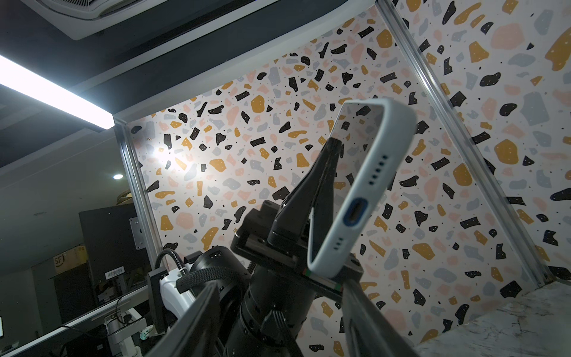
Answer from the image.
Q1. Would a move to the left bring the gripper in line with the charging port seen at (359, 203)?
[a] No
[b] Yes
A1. [a] No

